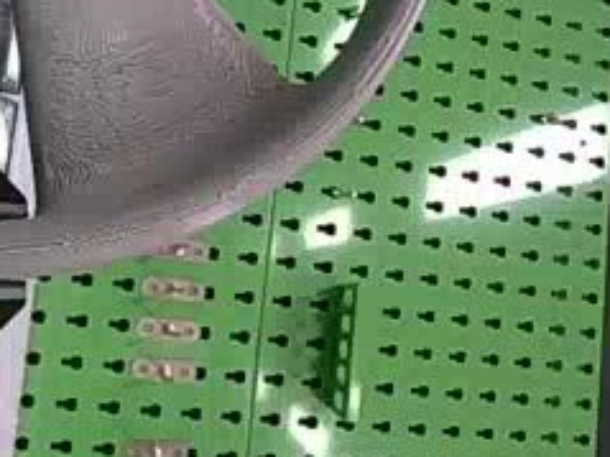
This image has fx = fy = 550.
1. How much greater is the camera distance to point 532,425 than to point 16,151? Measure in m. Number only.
0.281
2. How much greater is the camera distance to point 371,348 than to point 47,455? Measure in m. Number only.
0.119
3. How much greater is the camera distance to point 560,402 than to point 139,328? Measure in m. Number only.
0.146
